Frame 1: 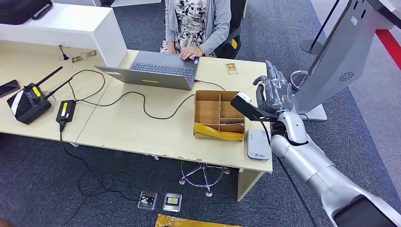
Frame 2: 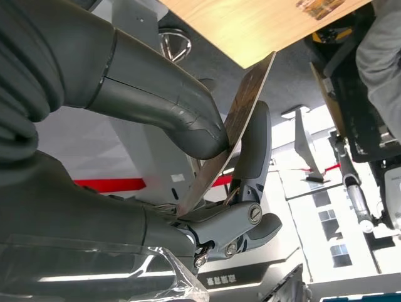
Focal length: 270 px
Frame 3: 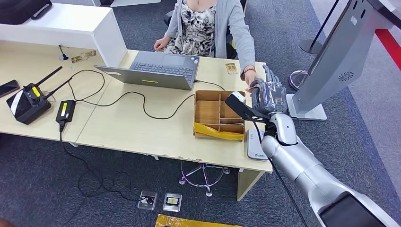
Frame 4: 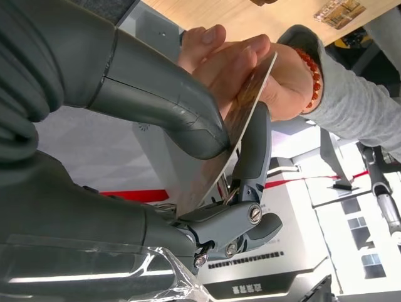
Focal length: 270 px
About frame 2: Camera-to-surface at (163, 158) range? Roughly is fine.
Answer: 111 cm
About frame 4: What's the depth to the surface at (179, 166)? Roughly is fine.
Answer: 109 cm
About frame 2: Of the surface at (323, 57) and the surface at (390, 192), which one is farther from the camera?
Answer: The surface at (390, 192)
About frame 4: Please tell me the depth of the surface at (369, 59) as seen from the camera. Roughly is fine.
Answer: 77 cm
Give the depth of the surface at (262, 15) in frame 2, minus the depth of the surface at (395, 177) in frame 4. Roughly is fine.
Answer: -120 cm
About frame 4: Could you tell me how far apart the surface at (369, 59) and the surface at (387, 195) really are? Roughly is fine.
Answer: 125 cm
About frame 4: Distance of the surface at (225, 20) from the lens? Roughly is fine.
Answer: 41 cm
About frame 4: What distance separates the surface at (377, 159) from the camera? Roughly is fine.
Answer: 172 cm
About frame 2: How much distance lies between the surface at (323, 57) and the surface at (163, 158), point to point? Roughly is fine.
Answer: 75 cm
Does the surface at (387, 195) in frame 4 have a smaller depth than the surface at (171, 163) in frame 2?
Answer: Nope
